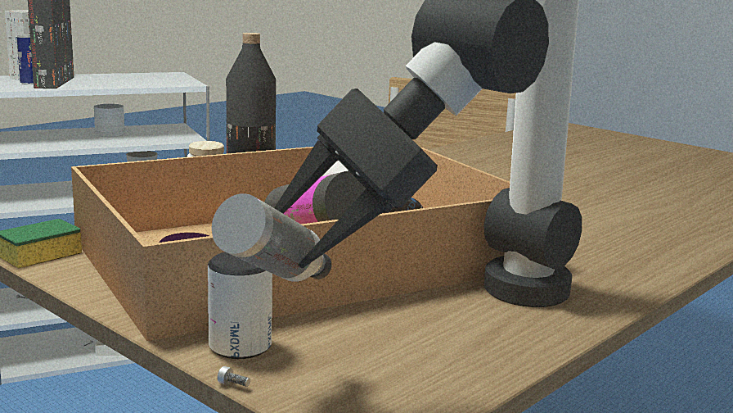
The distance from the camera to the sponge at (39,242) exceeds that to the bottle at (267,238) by forty-five centimetres.
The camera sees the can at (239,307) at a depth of ninety-seven centimetres.
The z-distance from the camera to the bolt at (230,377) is ninety-three centimetres.
